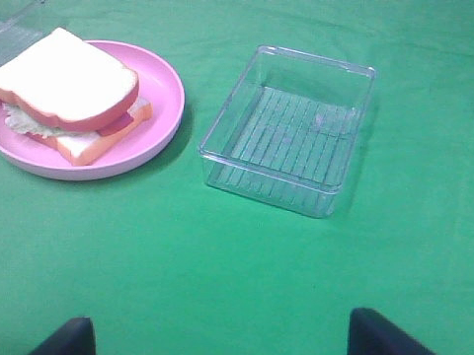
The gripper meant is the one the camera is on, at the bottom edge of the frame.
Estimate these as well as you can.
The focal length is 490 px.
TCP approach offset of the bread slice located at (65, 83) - 39.7 centimeters
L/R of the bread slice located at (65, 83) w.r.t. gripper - left
